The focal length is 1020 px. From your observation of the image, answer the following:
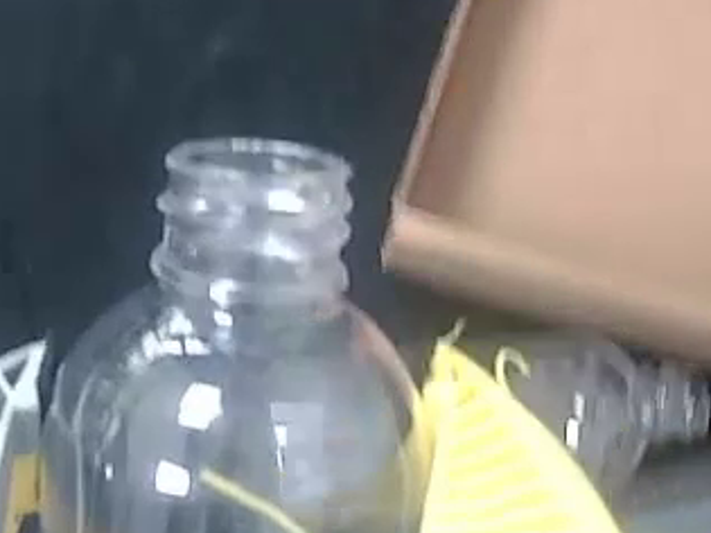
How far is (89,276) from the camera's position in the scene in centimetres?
31.5

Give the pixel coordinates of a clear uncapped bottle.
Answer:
[258, 283]

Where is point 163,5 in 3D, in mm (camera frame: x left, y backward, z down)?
(63, -334, -87)

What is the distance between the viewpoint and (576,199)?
32.0 centimetres

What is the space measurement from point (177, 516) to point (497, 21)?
252 mm

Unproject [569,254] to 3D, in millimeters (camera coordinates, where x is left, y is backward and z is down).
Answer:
(-62, -316, -4)

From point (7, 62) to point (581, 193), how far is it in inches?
7.39

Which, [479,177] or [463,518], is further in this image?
[479,177]

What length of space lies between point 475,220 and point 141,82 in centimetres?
11.5

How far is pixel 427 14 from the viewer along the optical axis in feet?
1.10

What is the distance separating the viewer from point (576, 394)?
282 mm

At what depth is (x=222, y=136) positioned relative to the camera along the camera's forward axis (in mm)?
325

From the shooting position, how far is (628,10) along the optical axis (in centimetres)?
33.0

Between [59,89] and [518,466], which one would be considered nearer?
[518,466]

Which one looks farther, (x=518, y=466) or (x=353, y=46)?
(x=353, y=46)

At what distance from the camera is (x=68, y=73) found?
32.9 cm

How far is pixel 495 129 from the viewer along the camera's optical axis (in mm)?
322
